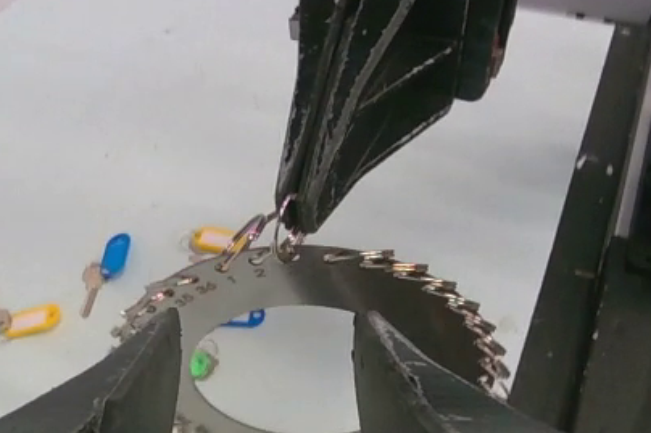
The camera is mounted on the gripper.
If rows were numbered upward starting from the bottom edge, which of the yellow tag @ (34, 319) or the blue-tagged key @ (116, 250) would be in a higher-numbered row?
The blue-tagged key.
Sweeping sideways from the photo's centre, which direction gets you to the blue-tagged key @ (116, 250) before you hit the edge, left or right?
Left.
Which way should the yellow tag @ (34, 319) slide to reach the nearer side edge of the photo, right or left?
Left.
